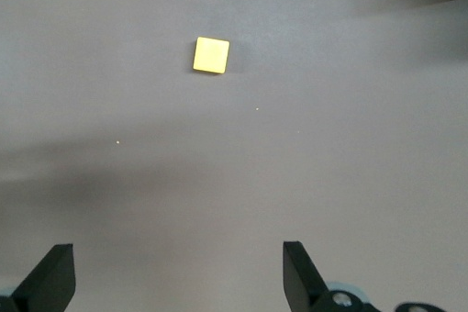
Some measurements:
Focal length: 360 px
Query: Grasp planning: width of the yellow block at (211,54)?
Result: About 4.7 cm across.
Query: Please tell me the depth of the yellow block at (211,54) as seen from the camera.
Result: Depth: 54.0 cm.
